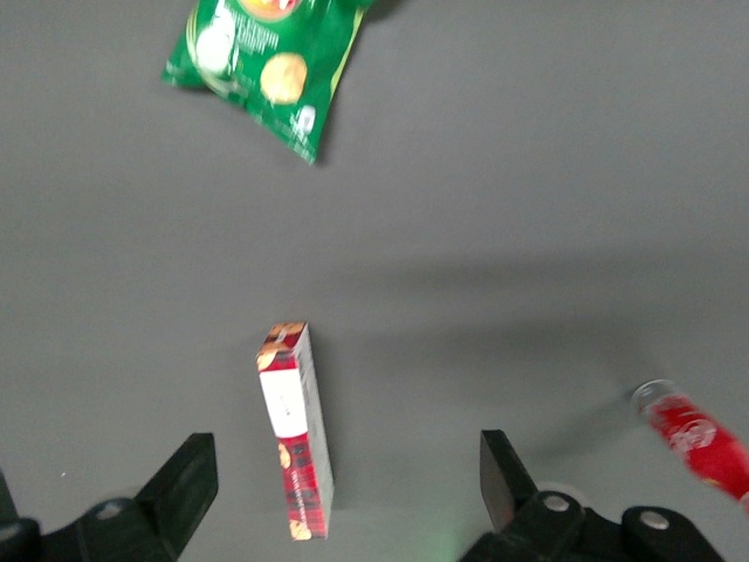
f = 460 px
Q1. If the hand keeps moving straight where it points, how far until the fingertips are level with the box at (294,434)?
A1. 0.298m

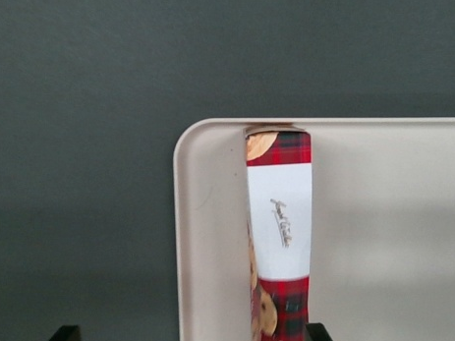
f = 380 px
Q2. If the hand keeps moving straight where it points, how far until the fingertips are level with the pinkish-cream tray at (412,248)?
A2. 0.140m

